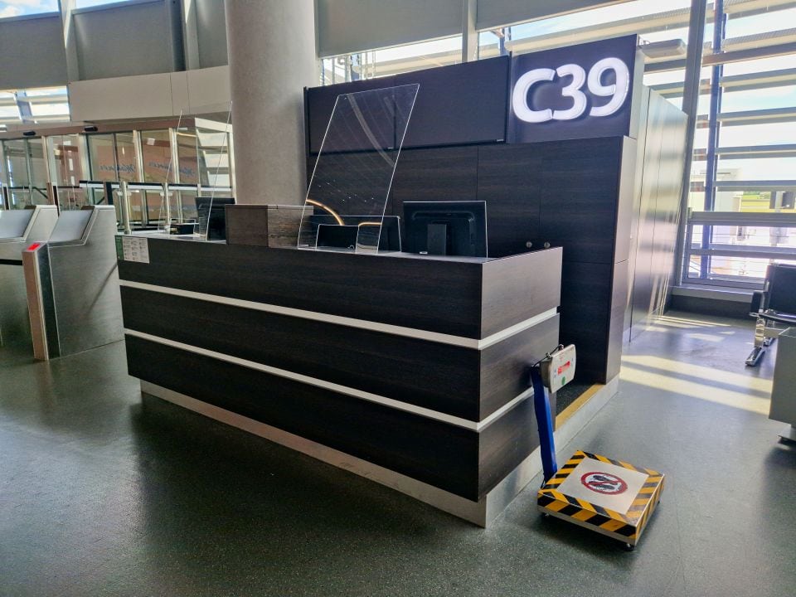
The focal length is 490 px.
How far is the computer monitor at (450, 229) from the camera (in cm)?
236.3
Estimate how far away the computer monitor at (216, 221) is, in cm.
317.8
